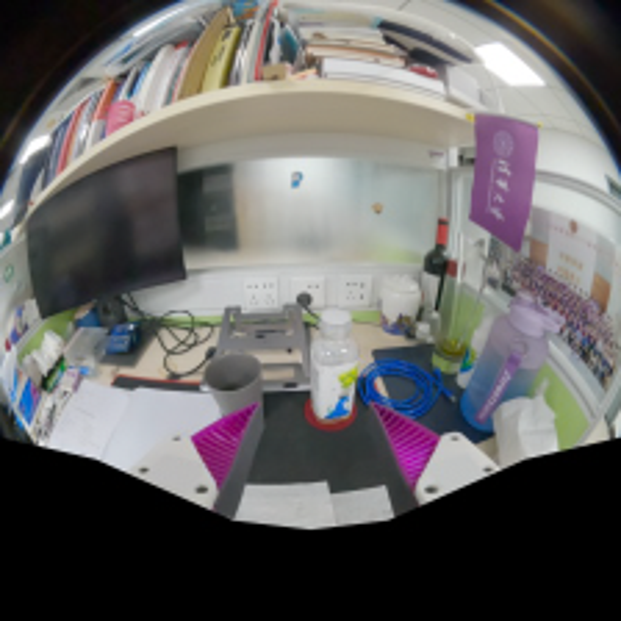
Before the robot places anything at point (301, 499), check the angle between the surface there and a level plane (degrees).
1°
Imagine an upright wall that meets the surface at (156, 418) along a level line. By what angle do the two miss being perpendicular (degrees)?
0°
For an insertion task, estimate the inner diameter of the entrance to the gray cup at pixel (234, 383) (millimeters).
77 mm
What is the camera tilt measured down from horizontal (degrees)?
28°
